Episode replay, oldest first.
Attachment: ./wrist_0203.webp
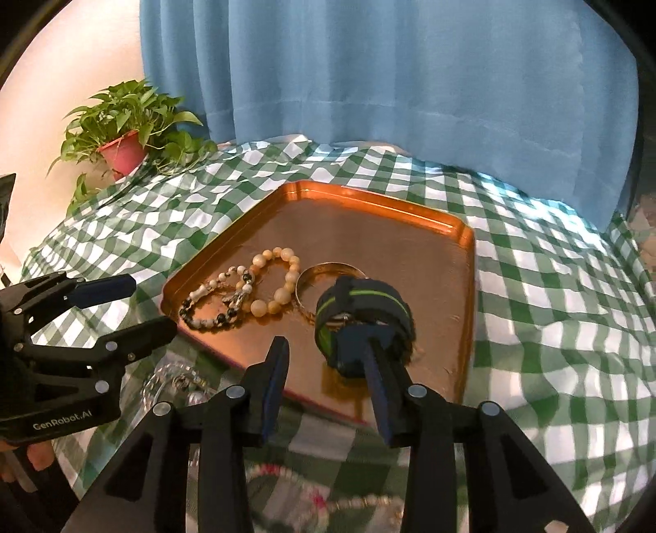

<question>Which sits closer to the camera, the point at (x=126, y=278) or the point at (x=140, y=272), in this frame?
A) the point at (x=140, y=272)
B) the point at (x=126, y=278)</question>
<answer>B)</answer>
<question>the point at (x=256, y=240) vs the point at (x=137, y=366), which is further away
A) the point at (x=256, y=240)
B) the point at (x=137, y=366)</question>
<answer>A)</answer>
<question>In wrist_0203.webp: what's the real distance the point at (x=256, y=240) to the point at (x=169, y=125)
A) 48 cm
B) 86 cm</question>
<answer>A)</answer>
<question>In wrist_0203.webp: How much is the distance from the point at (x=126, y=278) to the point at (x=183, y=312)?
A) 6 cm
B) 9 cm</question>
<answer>A)</answer>
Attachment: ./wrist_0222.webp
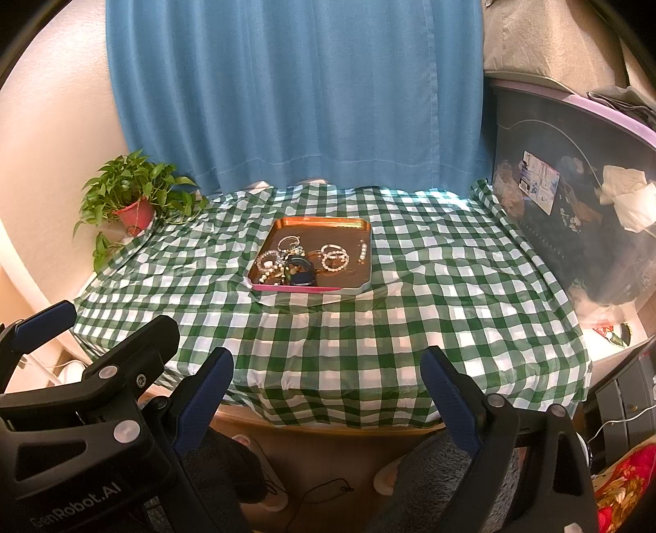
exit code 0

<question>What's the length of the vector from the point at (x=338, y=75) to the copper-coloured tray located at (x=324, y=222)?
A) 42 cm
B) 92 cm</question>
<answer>A)</answer>
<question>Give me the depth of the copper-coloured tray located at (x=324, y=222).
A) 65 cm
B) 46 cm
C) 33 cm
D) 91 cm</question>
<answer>A)</answer>
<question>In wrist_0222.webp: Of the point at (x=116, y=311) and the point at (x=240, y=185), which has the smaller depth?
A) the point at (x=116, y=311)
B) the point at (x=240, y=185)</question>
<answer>A)</answer>
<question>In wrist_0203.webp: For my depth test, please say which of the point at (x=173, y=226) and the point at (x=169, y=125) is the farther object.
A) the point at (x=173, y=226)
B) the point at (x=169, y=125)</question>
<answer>B)</answer>
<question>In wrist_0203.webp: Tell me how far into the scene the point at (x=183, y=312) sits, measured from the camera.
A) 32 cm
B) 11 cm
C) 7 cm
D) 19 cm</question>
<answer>D)</answer>
